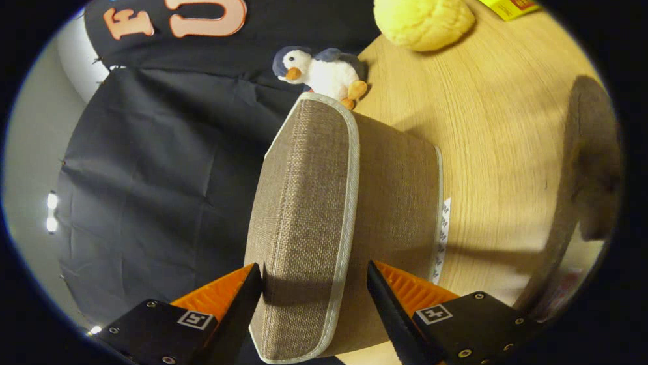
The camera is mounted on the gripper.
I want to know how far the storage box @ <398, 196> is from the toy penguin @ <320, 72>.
35.9 cm.
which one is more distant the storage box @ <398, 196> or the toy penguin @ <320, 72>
The toy penguin.
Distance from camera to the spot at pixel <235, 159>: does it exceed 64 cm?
Yes.
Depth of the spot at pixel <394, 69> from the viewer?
34.2 cm.
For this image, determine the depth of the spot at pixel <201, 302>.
8.1 cm.
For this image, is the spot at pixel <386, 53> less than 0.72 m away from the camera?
Yes.
